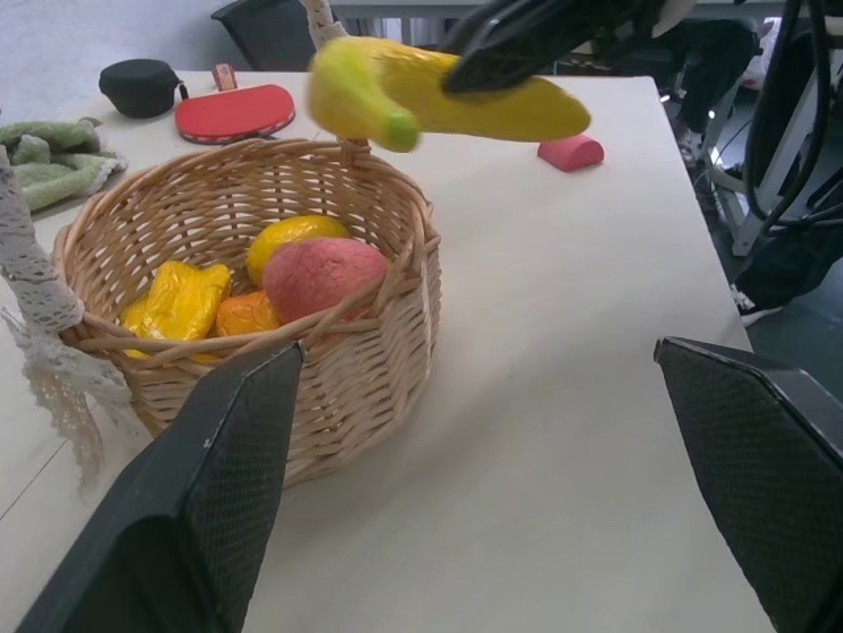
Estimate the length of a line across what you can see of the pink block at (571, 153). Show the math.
True size ≈ 5.9 cm
Opposite edges: (543, 160), (602, 147)
Size in the image = sqrt((602 - 543)^2 + (160 - 147)^2) = 60 px
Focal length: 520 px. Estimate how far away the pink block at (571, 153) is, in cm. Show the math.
Depth = focal length * true size / size in the image = 520 * 5.9 / 60 = 51.1 cm
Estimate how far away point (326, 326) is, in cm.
21.4
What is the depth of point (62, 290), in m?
0.191
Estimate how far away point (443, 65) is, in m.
0.201
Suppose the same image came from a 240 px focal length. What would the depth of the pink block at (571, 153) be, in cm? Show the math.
Depth = focal length * true size / size in the image = 240 * 5.9 / 60 = 23.6 cm
